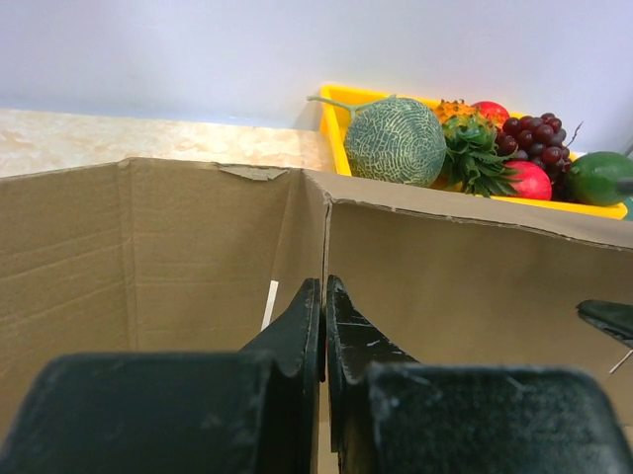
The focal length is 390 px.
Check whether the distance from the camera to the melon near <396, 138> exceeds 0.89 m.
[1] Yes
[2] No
2
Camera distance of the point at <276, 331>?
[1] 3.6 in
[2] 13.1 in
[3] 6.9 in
1
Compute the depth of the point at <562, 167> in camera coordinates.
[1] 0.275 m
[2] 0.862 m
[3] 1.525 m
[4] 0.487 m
4
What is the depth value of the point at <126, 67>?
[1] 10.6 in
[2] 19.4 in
2
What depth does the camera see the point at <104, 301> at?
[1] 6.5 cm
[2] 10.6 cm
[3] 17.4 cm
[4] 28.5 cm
3
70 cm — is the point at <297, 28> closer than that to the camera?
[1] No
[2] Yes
2
